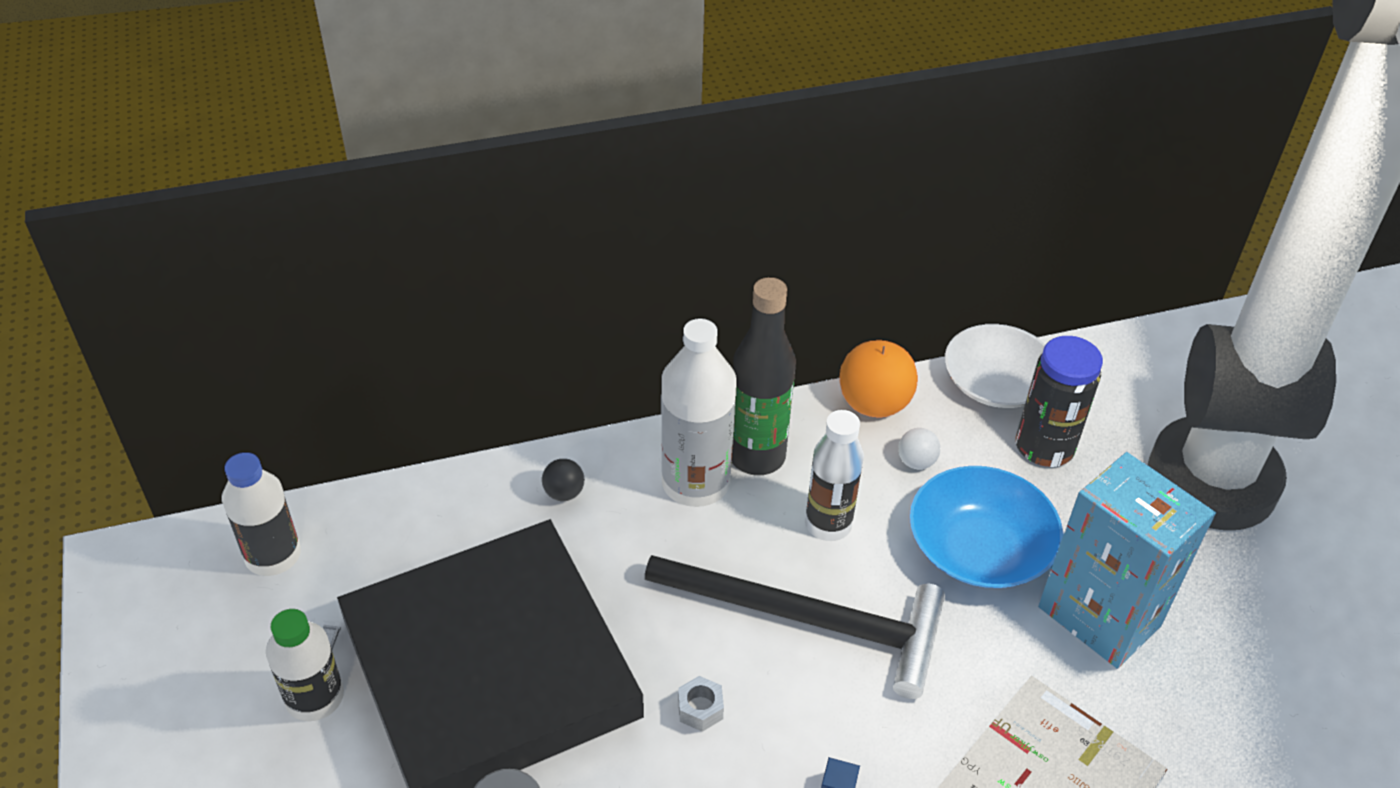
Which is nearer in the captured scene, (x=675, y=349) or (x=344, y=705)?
(x=344, y=705)

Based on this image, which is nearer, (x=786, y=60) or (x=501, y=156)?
(x=501, y=156)

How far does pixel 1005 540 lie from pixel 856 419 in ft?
0.71

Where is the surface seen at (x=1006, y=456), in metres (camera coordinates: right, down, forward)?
(0.318, 0.065, 1.430)

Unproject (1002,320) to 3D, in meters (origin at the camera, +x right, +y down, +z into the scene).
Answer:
(0.455, -0.111, 2.070)

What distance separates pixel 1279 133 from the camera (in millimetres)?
1949

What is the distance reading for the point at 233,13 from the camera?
3.41 metres

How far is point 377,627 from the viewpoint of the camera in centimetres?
122.4

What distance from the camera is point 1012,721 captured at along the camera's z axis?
120.4 centimetres

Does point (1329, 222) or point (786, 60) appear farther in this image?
point (786, 60)

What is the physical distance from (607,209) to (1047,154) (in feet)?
1.99

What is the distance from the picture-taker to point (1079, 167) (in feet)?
6.17

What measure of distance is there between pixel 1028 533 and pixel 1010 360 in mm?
243

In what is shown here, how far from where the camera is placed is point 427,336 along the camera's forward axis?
1760mm

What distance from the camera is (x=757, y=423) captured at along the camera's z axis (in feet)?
4.42

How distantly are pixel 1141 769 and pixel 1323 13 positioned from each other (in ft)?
3.72

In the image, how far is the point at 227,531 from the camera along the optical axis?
4.406ft
